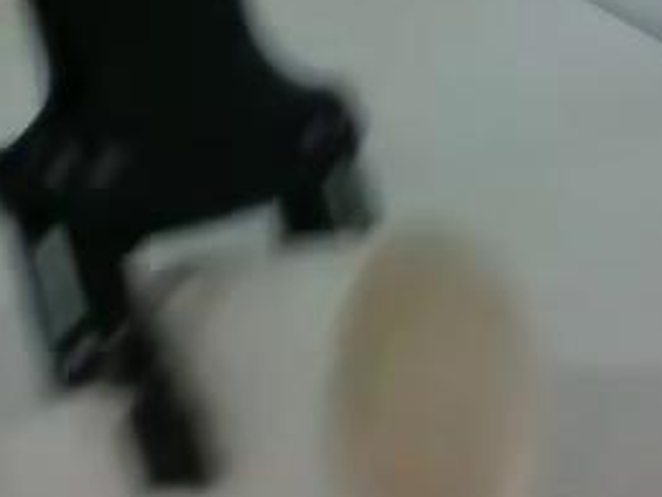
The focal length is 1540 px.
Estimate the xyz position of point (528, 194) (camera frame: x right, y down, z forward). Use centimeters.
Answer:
(7.5, -2.0, 59.0)

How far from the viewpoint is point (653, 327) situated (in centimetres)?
50.8

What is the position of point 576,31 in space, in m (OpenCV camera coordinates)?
(0.118, -0.104, 0.742)

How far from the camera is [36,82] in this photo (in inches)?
26.80

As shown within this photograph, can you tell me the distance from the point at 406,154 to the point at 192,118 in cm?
30.4

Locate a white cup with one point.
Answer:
(434,416)

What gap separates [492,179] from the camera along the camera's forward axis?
601mm

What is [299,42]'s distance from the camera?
28.67 inches

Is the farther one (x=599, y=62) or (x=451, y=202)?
(x=599, y=62)

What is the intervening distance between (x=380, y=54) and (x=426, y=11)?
6.3 centimetres

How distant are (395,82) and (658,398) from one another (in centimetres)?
25.2

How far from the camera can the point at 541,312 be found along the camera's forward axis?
515 mm

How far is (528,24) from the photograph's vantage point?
75.3cm

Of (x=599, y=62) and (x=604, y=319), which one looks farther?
(x=599, y=62)

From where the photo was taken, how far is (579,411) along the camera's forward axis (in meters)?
0.465

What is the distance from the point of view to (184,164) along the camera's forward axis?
0.322 m
